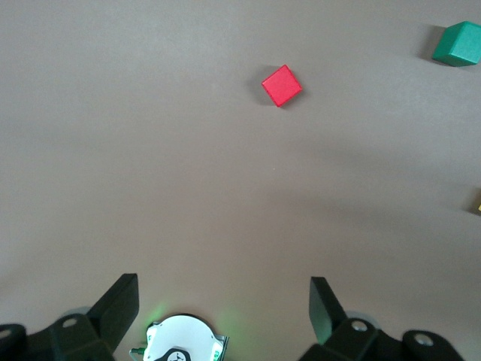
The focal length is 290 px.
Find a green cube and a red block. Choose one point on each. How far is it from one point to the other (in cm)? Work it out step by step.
Green cube: pixel (458, 49), depth ≈ 44.5 cm
Red block: pixel (281, 86), depth ≈ 47.7 cm
Offset across the image ≈ 27.3 cm
Depth offset = 47.7 - 44.5 = 3.2 cm
Straight-line distance = sqrt(offset across the image^2 + depth offset^2) = sqrt(27.3^2 + 3.2^2) = 27.5 cm
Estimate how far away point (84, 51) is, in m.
0.527
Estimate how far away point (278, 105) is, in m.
0.488
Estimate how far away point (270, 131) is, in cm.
55.2
